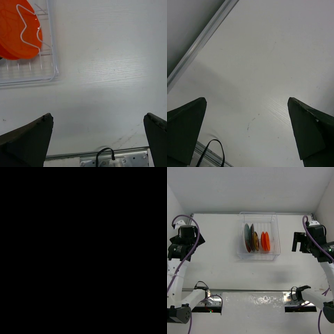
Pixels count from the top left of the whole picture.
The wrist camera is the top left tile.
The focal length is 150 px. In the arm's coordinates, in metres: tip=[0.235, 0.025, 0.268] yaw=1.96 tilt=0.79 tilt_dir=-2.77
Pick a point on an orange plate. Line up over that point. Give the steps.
Orange plate: pixel (8, 28)
Spot straight below the gripper: (97, 95)
Error right in the image ≈ -0.185 m
Error up in the image ≈ 0.152 m
Image right, in the arm's axes = (cos(yaw), sin(yaw)) = (cos(1.96), sin(1.96)) = (-0.379, 0.925)
Image up, in the arm's axes = (-sin(yaw), cos(yaw)) = (-0.925, -0.379)
Move = error right * image right + error up * image up = -0.185 * (-0.379, 0.925) + 0.152 * (-0.925, -0.379) = (-0.070, -0.229) m
New position = tip + move = (0.235, 0.025) + (-0.070, -0.229) = (0.165, -0.204) m
Length of the move = sqrt((-0.070)^2 + (-0.229)^2) = 0.239 m
Lined up to begin with (within 0.02 m)? 0.239 >= 0.02, so no
